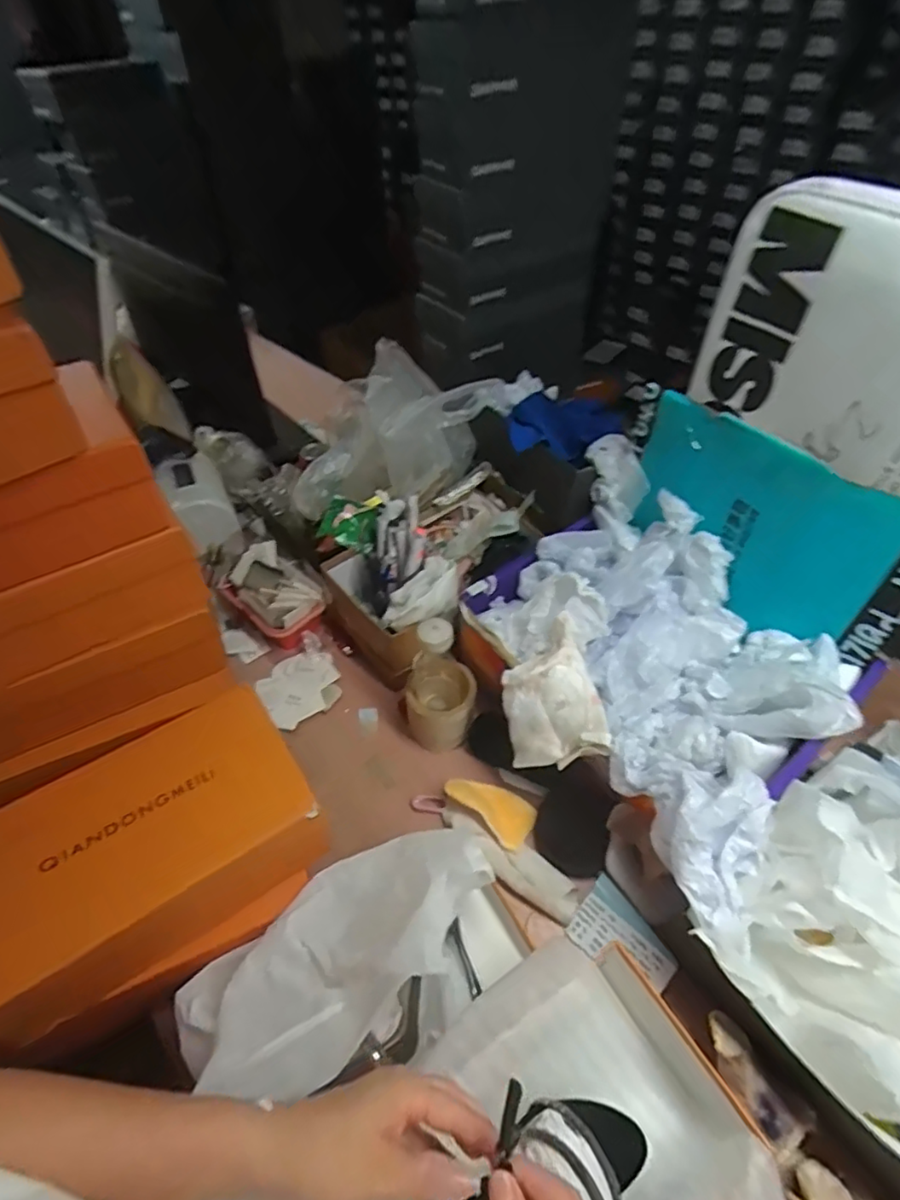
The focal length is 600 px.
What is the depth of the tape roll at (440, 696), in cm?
77.0
